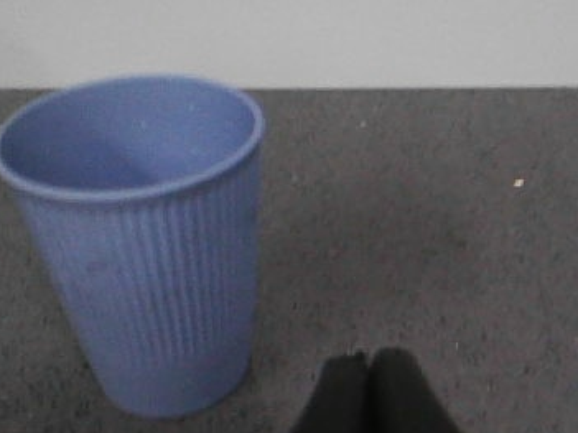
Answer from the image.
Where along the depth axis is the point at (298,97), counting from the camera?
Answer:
508 mm
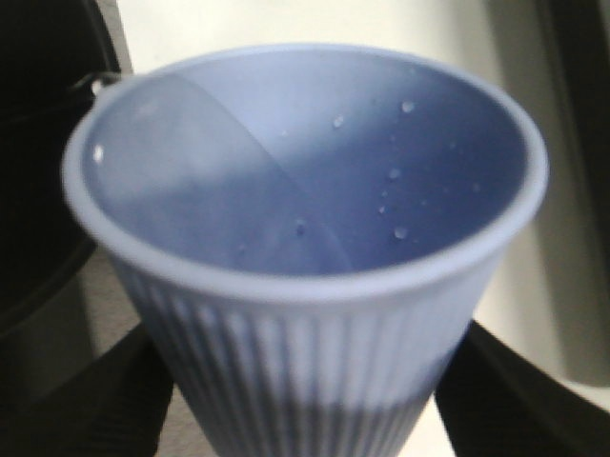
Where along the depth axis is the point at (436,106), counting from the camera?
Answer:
104 mm
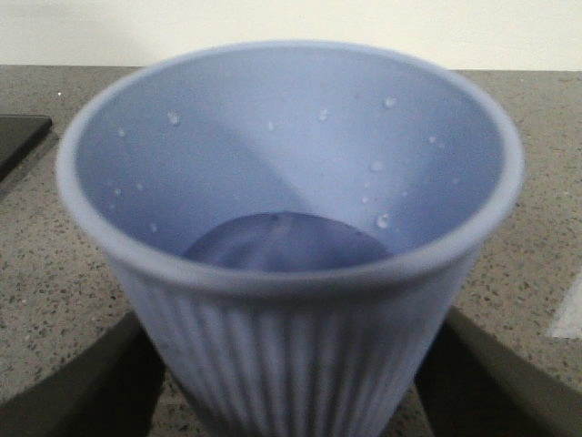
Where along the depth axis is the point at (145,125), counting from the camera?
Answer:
104 mm
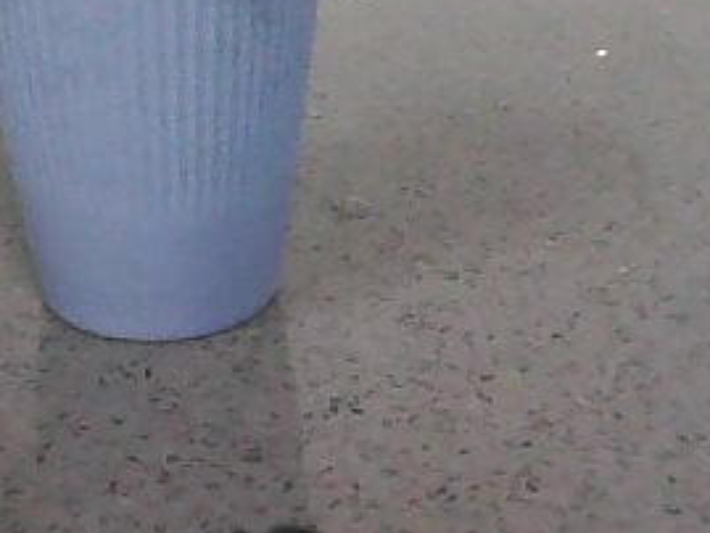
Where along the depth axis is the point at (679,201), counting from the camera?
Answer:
354 mm
